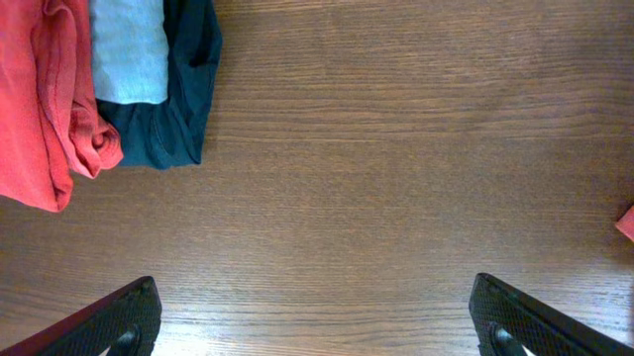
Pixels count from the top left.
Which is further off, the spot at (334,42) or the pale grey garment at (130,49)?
In this photo, of the spot at (334,42) and the pale grey garment at (130,49), the more distant one is the spot at (334,42).

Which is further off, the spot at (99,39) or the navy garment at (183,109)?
In this photo, of the spot at (99,39) and the navy garment at (183,109), the more distant one is the navy garment at (183,109).

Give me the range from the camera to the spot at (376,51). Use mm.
The spot at (376,51) sits 248 millimetres from the camera.

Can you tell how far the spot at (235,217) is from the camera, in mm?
The estimated depth of the spot at (235,217) from the camera is 277 millimetres.

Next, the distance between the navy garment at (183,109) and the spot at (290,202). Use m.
The distance separating the navy garment at (183,109) and the spot at (290,202) is roughly 0.110 metres.

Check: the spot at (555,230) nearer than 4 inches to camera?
No.

